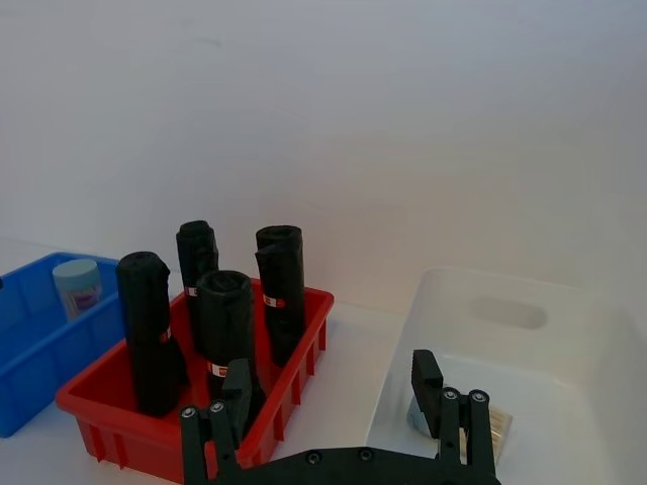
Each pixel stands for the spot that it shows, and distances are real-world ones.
[INFO] point-to-point distance the spot at <475, 117>–the spot at <431, 276>: 18.4 centimetres
[INFO] depth to the spot at <475, 117>: 44.1 centimetres
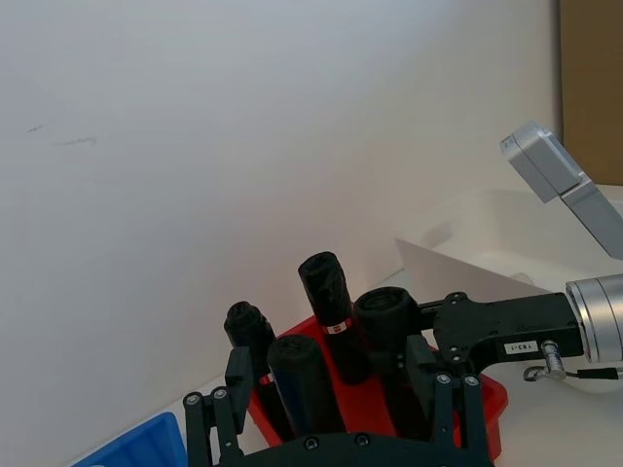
[INFO] point-to-point distance the spot at <212, 341>–the spot at <107, 429>: 16.0 centimetres
[INFO] depth to the spot at <81, 183>: 41.1 centimetres
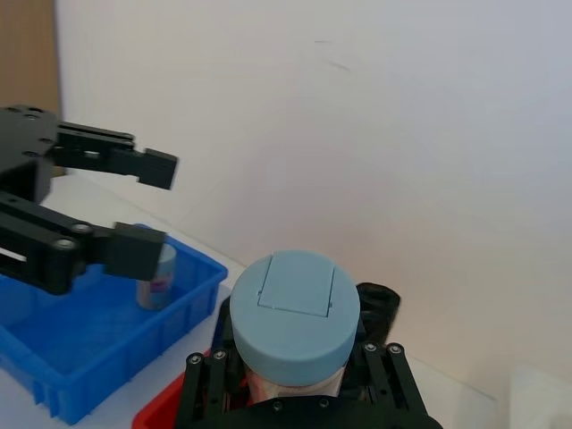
[INFO] point-to-point distance the spot at <304, 313>–the spot at <321, 315>: 0.6 centimetres
[INFO] depth to the spot at <356, 216>: 48.4 centimetres
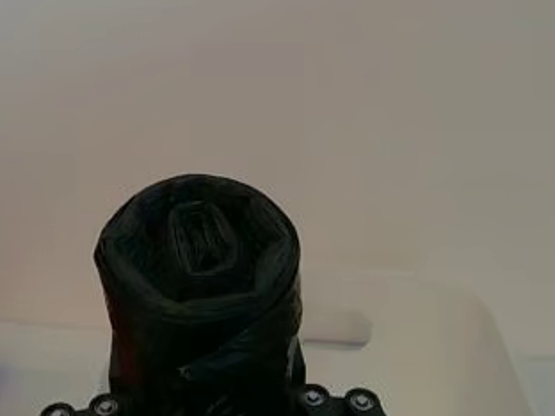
[INFO] point-to-point distance the spot at <153, 317>–the spot at <363, 144>: 34.5 centimetres
[INFO] depth to the spot at <539, 153>: 45.8 centimetres
